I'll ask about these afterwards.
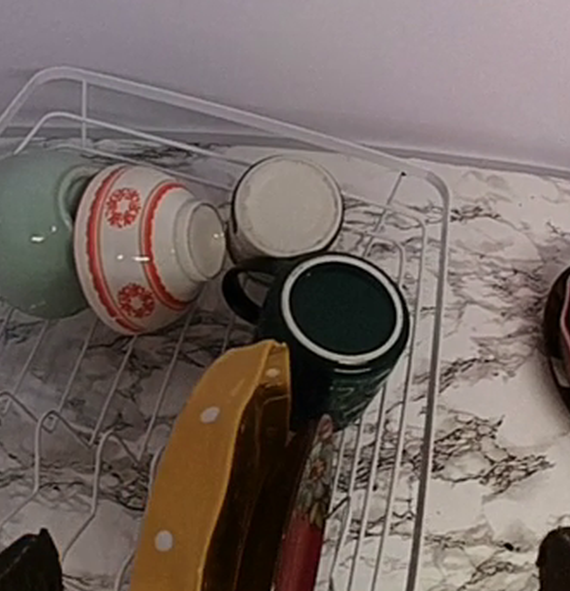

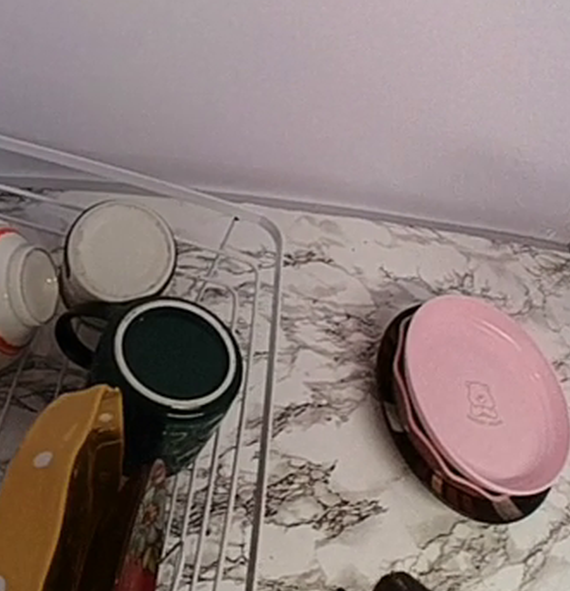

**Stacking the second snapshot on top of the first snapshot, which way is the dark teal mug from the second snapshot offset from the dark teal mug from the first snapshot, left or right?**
left

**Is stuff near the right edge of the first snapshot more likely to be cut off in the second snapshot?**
no

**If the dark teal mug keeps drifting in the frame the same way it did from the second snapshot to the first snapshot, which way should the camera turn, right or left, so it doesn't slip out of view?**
right

